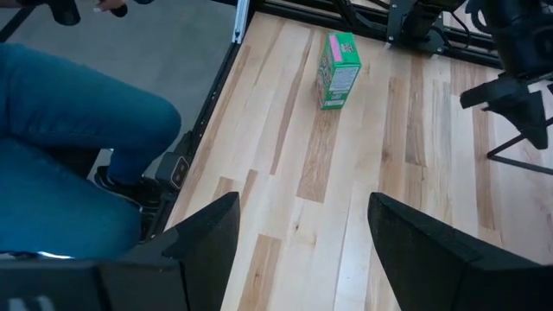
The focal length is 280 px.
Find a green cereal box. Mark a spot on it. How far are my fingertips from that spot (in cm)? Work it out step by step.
Where the fingertips would meet: at (307, 205), depth: about 10.9 cm
Green cereal box: at (340, 63), depth: about 43.7 cm
Ahead = object depth - fingertip depth = 43.7 - 10.9 = 32.8 cm
Right of the fingertips: about 8.5 cm
Down from the fingertips: about -16.6 cm
Distance = sqrt(ahead^2 + right^2 + down^2) = sqrt(32.8^2 + 8.5^2 + (-16.6)^2) = 37.7 cm
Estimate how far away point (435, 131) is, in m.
0.55
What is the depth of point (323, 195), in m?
0.47
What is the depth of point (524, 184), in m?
0.51
